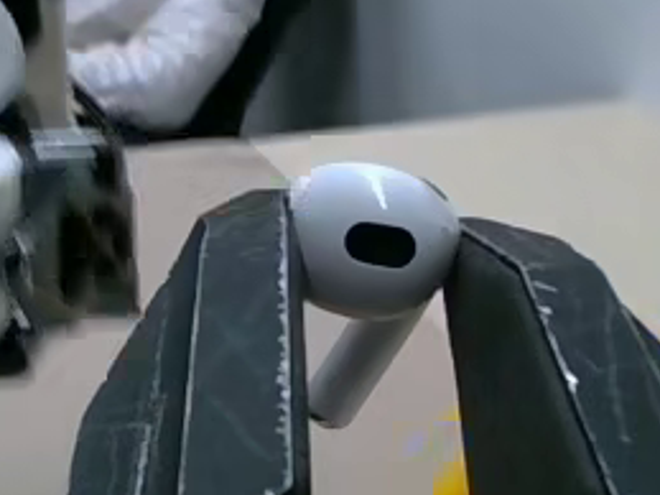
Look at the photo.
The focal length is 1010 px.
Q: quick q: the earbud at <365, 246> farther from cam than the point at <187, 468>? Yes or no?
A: Yes
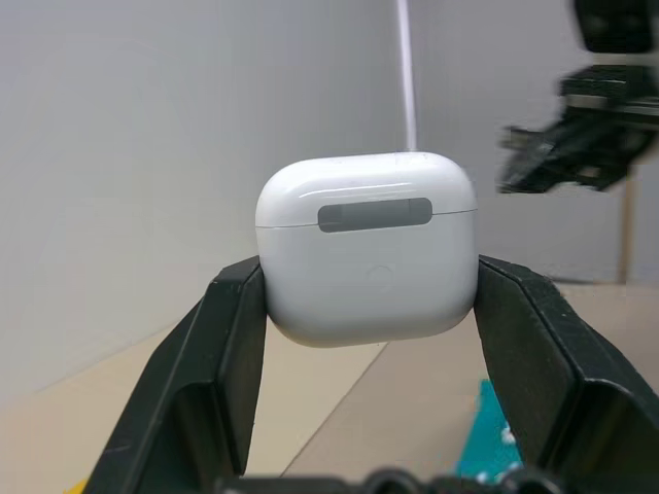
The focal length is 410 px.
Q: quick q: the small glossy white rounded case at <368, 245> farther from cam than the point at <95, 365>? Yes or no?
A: No
